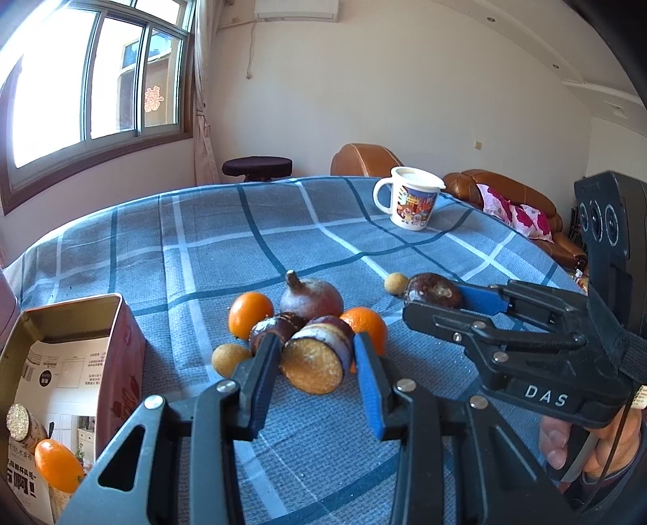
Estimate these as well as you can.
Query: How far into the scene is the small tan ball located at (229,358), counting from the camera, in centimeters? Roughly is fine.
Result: 15
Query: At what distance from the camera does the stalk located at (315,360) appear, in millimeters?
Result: 110
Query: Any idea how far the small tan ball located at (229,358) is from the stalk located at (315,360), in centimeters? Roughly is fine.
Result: 7
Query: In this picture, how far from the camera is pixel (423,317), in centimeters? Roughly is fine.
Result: 13
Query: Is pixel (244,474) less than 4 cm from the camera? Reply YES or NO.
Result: NO
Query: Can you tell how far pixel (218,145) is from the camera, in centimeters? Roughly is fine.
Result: 209
